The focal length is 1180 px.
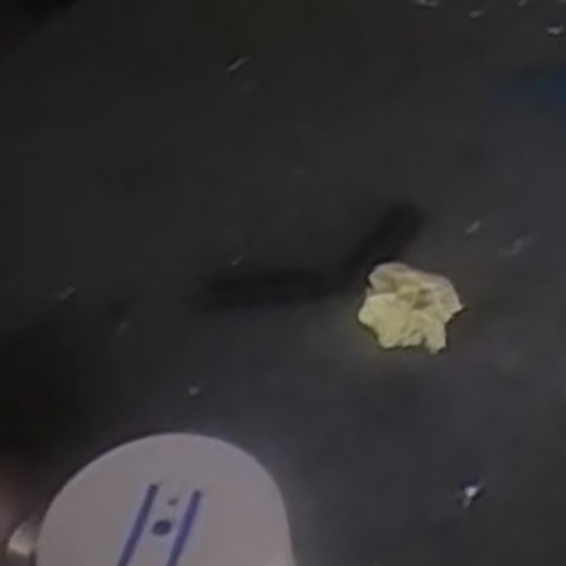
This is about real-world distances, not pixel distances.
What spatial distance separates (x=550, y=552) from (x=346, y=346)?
153 millimetres

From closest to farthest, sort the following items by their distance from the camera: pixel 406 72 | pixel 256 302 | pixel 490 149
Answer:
pixel 256 302 → pixel 490 149 → pixel 406 72

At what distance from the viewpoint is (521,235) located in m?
0.669

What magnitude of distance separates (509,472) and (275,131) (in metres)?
0.321

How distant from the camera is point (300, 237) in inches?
26.34

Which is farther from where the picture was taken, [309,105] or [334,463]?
[309,105]

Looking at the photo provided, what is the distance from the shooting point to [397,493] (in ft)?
1.766

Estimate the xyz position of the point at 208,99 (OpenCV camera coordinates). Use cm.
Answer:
(-5.2, -12.7, 81.3)

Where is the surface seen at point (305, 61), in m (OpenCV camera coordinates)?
(0.015, -0.156, 0.818)

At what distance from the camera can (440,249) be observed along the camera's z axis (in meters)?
0.659

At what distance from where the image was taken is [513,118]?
738mm

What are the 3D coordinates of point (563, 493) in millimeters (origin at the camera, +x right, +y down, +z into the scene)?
(128, 95, 539)

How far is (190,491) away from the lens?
1.012 feet

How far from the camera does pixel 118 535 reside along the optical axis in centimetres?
30.0

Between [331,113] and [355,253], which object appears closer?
[355,253]

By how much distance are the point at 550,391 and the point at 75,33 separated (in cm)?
52.0

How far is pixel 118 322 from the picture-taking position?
0.647 metres

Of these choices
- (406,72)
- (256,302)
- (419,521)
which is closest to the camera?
(419,521)

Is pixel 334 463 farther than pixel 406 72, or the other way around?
pixel 406 72

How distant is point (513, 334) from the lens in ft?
1.985

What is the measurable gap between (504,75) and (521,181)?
112mm

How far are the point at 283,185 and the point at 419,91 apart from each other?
12.2 centimetres

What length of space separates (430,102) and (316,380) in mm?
246
